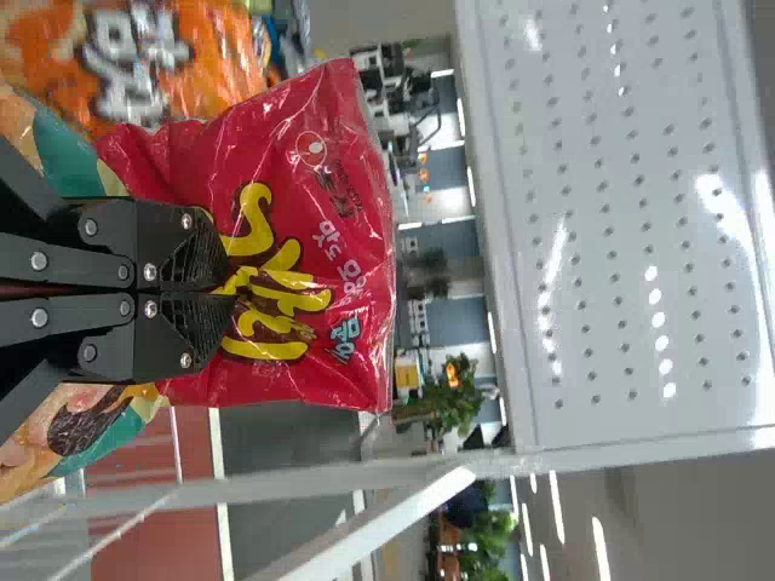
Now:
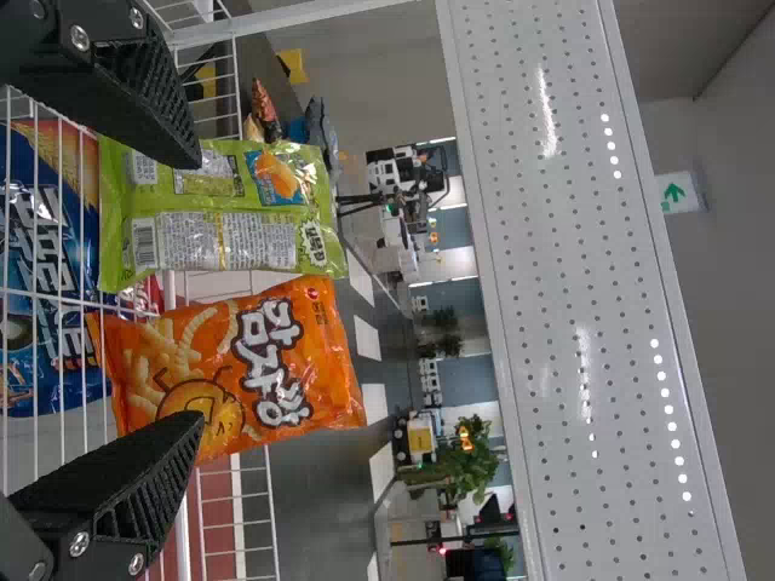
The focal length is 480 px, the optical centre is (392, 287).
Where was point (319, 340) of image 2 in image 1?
[221, 75]
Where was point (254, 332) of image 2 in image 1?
[117, 41]
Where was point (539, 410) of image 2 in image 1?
[530, 176]
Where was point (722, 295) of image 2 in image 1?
hidden
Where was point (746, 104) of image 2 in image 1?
out of view
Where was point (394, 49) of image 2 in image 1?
out of view
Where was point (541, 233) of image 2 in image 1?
out of view
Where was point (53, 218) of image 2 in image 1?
out of view
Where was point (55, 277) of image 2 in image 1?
out of view
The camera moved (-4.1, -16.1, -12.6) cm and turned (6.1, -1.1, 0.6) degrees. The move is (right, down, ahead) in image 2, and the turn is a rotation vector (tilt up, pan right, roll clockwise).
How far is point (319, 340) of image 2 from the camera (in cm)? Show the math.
Same point in image 1: (221, 75)
Lens distortion: small
Corrected for the turn = (221, 75) rotated by (-6.1, 1.1, -0.6) degrees = (236, 136)
Shift in y = 136 − 340 = -204 px
Pixels from centre = 136 − 287 = -151 px
Depth = (focal length × move down − pixels from centre × move ahead) / shift = (480 × (-16.1) − (-151) × (-12.6)) / (-204) = (-7728 − 1902.6) / (-204) = -9630.6 / (-204) = 47.2 cm
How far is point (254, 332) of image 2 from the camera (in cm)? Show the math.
Same point in image 1: (117, 41)
Lens distortion: small
Corrected for the turn = (117, 41) rotated by (-6.1, 1.1, -0.6) degrees = (139, 107)
Shift in y = 107 − 332 = -225 px
Pixels from centre = 107 − 287 = -180 px
Depth = (focal length × move down − pixels from centre × move ahead) / shift = (480 × (-16.1) − (-180) × (-12.6)) / (-225) = (-7728 − 2268) / (-225) = -9996 / (-225) = 44.4 cm
